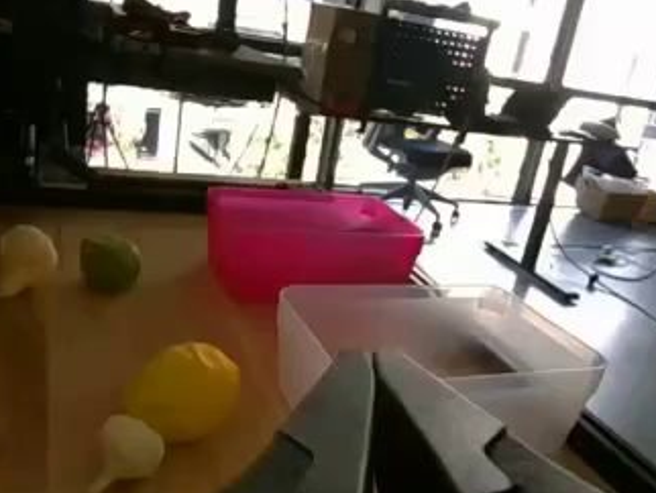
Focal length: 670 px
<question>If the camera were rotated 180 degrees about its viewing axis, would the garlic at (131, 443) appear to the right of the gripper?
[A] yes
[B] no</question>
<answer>A</answer>
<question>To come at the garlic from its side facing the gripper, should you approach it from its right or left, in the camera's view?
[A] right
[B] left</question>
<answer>A</answer>
